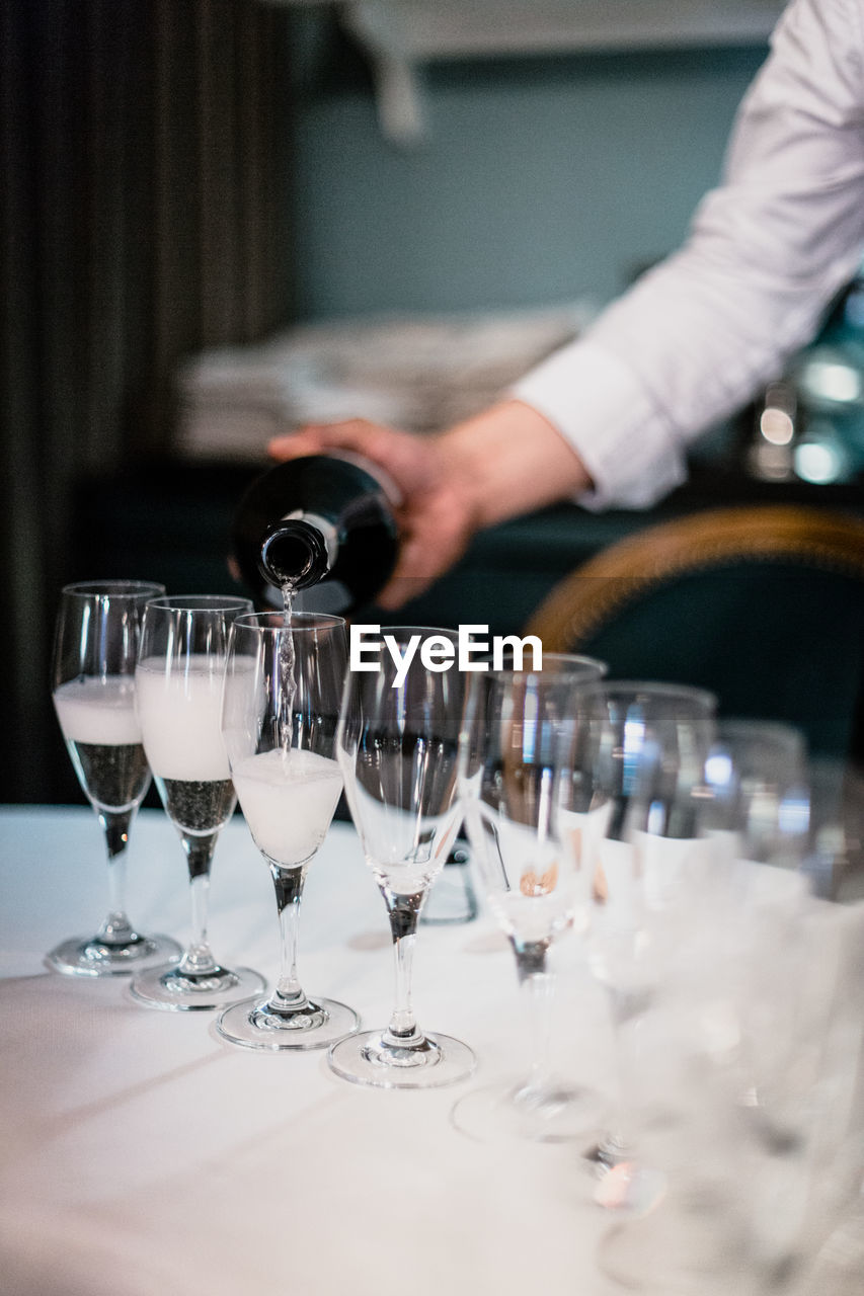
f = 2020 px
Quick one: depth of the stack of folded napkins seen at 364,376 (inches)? about 92.4 in
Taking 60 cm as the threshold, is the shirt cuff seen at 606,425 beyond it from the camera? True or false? true
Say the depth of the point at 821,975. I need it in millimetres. about 656 mm
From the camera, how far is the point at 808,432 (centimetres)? about 217.6 cm
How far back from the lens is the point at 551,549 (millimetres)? about 1888 mm
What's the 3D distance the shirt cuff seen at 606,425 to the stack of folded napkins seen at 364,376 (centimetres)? about 115.8 cm
